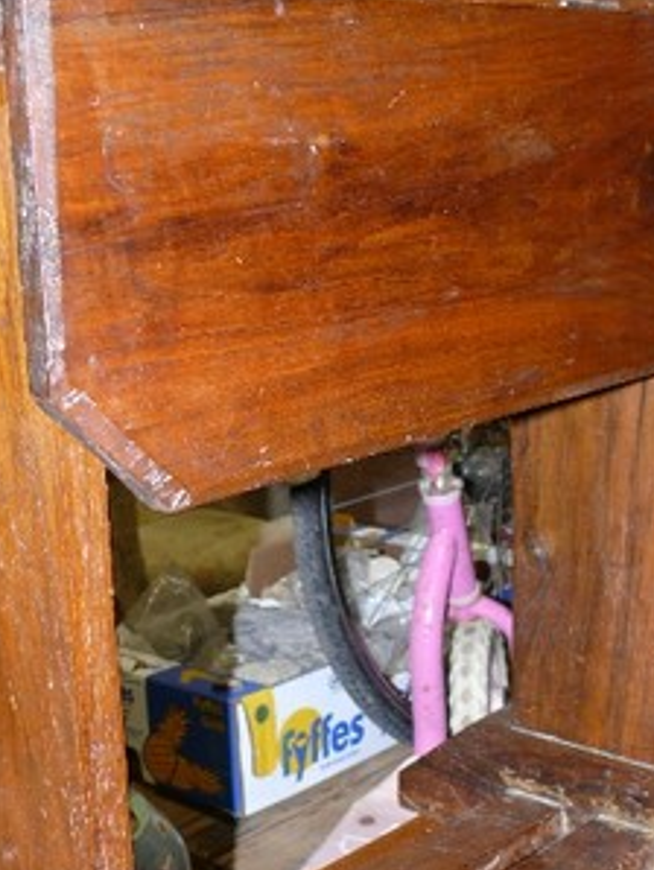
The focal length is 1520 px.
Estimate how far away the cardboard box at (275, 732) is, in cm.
184.8
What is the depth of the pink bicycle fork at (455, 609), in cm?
166.7
